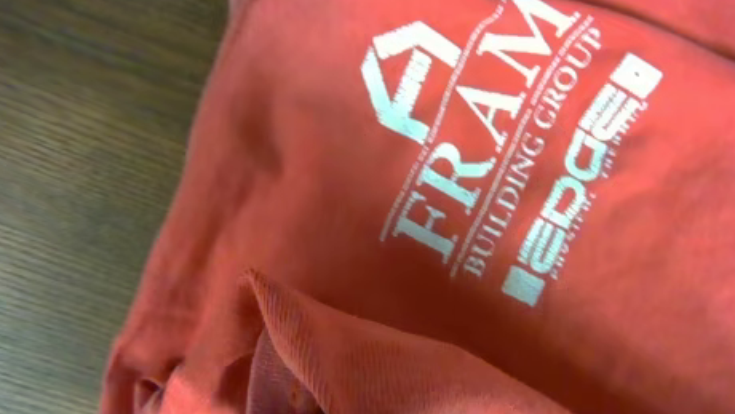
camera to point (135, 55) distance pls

Depth: 16.5 cm.

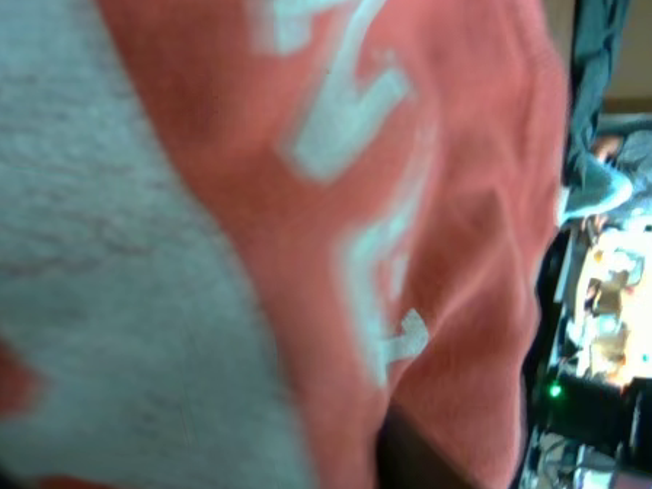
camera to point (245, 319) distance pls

Depth: 5.6 cm.

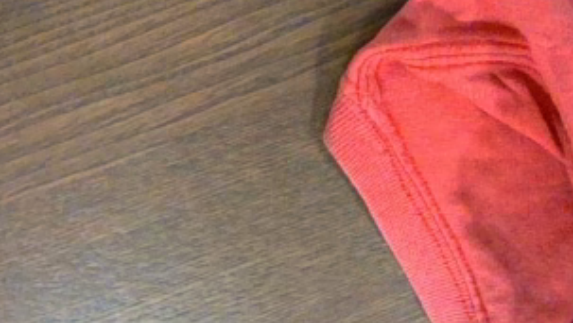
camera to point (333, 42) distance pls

Depth: 20.6 cm.

